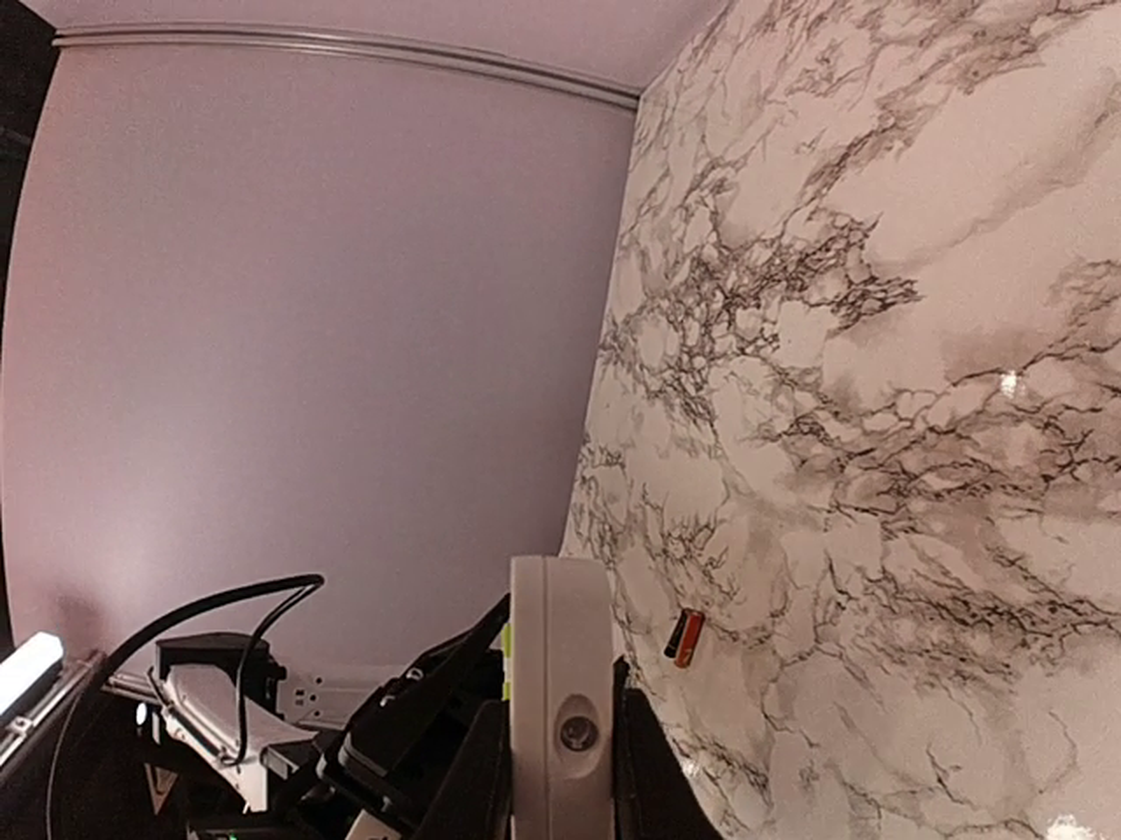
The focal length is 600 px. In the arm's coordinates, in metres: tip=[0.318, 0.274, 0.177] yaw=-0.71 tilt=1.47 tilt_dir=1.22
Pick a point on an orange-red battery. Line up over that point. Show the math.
Orange-red battery: at (694, 622)
Where the gripper would land: (1075, 670)
Error right in the picture ~ -0.243 m
Error up in the picture ~ 0.130 m
Picture right, in the arm's axes = (cos(yaw), sin(yaw)) = (cos(-0.71), sin(-0.71)) = (0.758, -0.652)
Picture up, in the arm's axes = (-sin(yaw), cos(yaw)) = (0.652, 0.758)
Move = error right * picture right + error up * picture up = -0.243 * (0.758, -0.652) + 0.130 * (0.652, 0.758) = (-0.099, 0.257) m
Target = tip + move = (0.318, 0.274) + (-0.099, 0.257) = (0.219, 0.531) m
Distance to move = sqrt((-0.099)**2 + 0.257**2) = 0.275 m
Lined up before moving (within 0.02 m)? 0.275 >= 0.02, so no
